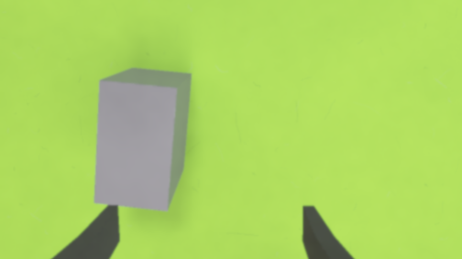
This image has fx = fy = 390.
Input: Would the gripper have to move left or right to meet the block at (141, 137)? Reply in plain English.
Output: With respect to the fingers, the block at (141, 137) is located on the left.
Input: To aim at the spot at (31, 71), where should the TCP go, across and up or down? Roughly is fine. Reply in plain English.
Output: Depth aside, aligning with the spot at (31, 71) needs a move of 0.13 metres left and 0.05 metres up.
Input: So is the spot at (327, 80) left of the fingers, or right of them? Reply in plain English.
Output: Compared with the jaws, the spot at (327, 80) is off to the right.
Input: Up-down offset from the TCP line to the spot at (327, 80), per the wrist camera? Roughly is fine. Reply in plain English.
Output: In the gripper frame, the vertical correction needed to align with the spot at (327, 80) is 0.04 metres up.
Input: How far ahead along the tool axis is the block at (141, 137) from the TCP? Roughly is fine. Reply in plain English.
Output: For the fingertips to be even with the block at (141, 137), the arm must advance 0.06 metres.
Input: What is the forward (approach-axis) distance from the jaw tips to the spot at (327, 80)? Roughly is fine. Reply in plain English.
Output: Ignoring sideways offset, the spot at (327, 80) is ahead of the fingertips along the approach axis by 0.13 metres.
